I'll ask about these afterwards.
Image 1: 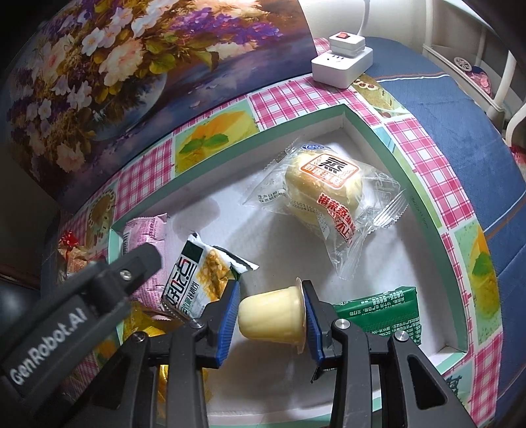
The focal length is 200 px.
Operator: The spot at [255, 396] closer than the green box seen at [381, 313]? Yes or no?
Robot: No.
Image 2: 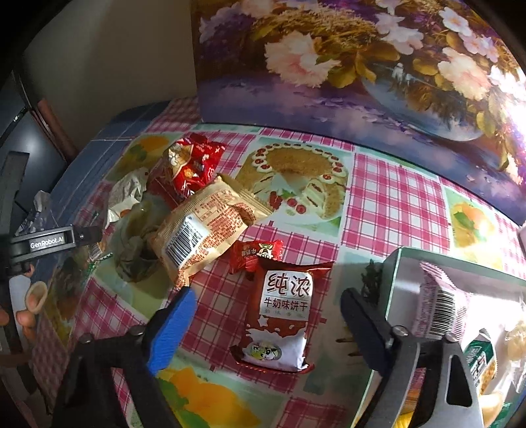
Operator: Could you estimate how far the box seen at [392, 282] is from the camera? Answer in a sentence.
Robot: Along the camera's viewing axis, the box seen at [392, 282] is 10.8cm out.
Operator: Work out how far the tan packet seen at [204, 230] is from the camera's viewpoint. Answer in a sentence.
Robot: The z-distance from the camera to the tan packet seen at [204, 230] is 14.5cm.
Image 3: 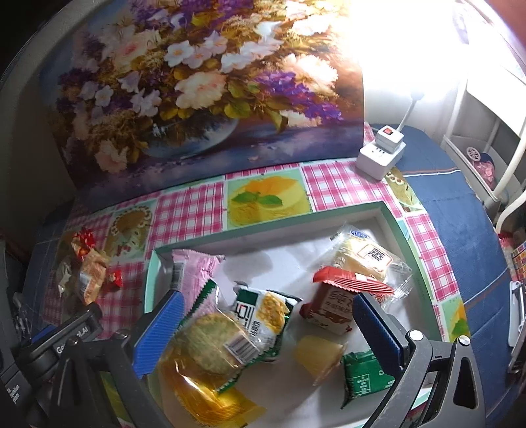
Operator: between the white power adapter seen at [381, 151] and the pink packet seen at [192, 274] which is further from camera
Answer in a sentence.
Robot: Between the white power adapter seen at [381, 151] and the pink packet seen at [192, 274], the object deeper in the scene is the white power adapter.
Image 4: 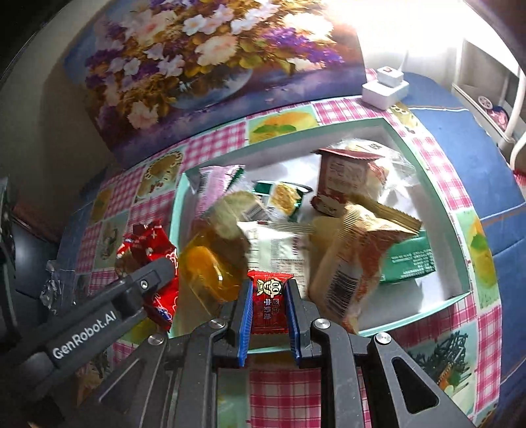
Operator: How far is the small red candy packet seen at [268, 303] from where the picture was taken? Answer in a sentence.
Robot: The depth at the small red candy packet seen at [268, 303] is 11.2cm.
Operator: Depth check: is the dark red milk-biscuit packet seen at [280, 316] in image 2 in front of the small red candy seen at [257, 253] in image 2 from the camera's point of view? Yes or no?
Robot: Yes.
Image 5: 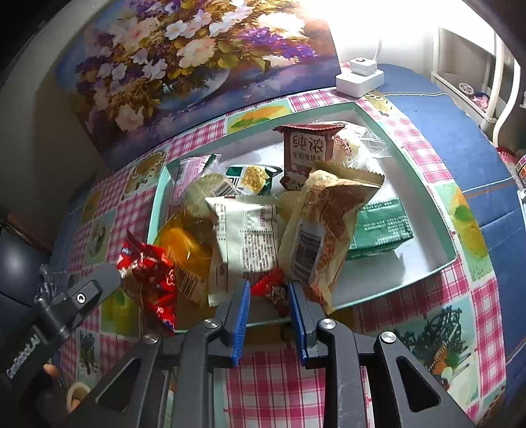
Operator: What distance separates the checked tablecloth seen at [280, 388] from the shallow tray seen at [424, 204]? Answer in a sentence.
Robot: In the real scene, the checked tablecloth seen at [280, 388] and the shallow tray seen at [424, 204] are separated by 22.6cm, point to point.
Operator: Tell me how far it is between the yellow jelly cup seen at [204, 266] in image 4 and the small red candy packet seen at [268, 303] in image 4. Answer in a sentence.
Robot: The Euclidean distance from the yellow jelly cup seen at [204, 266] in image 4 to the small red candy packet seen at [268, 303] in image 4 measures 8.4cm.
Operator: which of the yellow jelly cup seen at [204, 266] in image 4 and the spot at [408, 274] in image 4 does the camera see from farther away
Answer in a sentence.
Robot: Ranking the yellow jelly cup seen at [204, 266] in image 4 and the spot at [408, 274] in image 4 by depth, the farther comes out as the yellow jelly cup seen at [204, 266] in image 4.
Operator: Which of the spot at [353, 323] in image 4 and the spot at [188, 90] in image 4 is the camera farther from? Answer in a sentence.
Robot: Of the spot at [353, 323] in image 4 and the spot at [188, 90] in image 4, the more remote from the camera is the spot at [188, 90] in image 4.
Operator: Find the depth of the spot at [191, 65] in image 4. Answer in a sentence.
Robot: The depth at the spot at [191, 65] in image 4 is 24.7cm.
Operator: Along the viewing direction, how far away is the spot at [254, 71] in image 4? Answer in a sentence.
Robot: Along the camera's viewing axis, the spot at [254, 71] in image 4 is 26.4cm out.
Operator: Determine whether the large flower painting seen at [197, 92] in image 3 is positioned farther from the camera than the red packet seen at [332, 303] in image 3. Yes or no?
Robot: Yes.
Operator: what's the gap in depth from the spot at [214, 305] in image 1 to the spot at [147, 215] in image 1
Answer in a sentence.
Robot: Along the optical axis, the spot at [147, 215] in image 1 is offset behind the spot at [214, 305] in image 1 by 10.5cm.
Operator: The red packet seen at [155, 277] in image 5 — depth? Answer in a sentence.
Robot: The distance between the lens and the red packet seen at [155, 277] in image 5 is 14.4cm.
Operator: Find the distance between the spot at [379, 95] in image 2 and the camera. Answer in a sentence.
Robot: The spot at [379, 95] in image 2 has a depth from the camera of 16.0cm.
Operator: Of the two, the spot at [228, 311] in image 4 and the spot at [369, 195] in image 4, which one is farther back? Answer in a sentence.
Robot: For the spot at [228, 311] in image 4 versus the spot at [369, 195] in image 4, the deeper object is the spot at [369, 195] in image 4.
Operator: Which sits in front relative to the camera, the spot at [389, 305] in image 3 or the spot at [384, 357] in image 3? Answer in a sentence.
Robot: Of the spot at [389, 305] in image 3 and the spot at [384, 357] in image 3, nearest the camera position is the spot at [384, 357] in image 3.
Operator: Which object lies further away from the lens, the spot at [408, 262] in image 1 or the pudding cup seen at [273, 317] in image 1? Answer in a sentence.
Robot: Checking the spot at [408, 262] in image 1 against the pudding cup seen at [273, 317] in image 1, the farther from the camera turns out to be the spot at [408, 262] in image 1.
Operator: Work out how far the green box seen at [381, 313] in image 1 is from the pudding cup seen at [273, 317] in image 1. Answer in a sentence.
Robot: The green box seen at [381, 313] in image 1 and the pudding cup seen at [273, 317] in image 1 are 6.7cm apart.
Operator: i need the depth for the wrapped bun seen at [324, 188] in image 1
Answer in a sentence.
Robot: The wrapped bun seen at [324, 188] in image 1 sits 10.7cm from the camera.
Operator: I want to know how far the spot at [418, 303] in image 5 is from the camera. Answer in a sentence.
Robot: The distance from the camera to the spot at [418, 303] in image 5 comes out to 13.8cm.
